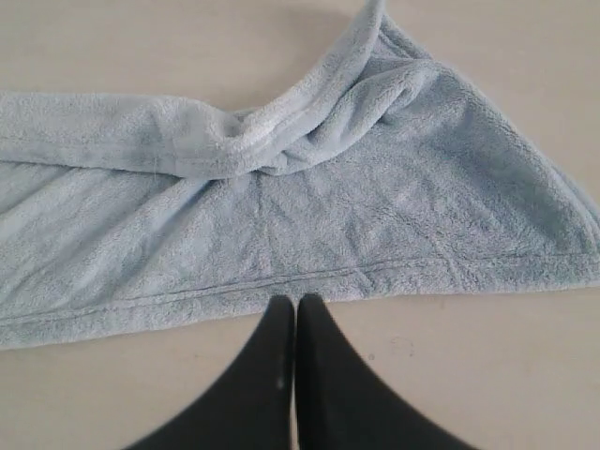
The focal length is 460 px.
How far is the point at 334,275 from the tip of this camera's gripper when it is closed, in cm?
22.5

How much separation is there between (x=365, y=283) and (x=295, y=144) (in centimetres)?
12.3

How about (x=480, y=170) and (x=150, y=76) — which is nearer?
(x=480, y=170)

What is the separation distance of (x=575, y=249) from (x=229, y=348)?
252mm

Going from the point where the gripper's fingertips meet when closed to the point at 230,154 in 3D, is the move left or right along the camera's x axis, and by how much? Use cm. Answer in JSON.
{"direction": "left", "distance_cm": 5.2}

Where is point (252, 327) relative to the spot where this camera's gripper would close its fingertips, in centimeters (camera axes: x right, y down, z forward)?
(-3.3, 5.7, 21.5)

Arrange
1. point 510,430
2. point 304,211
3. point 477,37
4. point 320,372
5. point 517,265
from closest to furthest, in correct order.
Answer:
point 320,372
point 510,430
point 517,265
point 304,211
point 477,37

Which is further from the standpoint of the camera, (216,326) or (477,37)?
(477,37)

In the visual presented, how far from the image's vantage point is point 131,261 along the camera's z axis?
1.215 ft

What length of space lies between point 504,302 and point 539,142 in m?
0.138

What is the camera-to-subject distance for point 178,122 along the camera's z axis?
0.380m

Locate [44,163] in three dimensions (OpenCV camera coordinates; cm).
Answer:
(-22.8, -3.7, 41.8)

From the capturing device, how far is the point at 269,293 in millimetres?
343

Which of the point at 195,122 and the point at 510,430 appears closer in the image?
the point at 510,430

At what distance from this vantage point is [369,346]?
31.5 cm

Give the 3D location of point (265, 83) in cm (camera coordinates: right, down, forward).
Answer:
(-3.3, -11.8, 45.1)

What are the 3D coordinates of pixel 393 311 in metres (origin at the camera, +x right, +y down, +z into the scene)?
(0.066, 0.075, 0.324)

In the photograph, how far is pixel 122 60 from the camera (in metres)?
0.501

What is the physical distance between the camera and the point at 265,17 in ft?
1.644

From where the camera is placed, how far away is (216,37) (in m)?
0.496

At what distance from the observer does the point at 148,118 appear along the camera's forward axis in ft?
1.272

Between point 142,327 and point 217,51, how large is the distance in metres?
0.289

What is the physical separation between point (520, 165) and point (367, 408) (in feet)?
1.067

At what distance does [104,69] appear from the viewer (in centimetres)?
49.6

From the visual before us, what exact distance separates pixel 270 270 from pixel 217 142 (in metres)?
0.107

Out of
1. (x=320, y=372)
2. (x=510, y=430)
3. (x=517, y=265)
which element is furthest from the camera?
(x=517, y=265)

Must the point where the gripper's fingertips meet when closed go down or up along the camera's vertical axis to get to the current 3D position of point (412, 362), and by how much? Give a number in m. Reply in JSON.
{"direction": "down", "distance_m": 0.072}
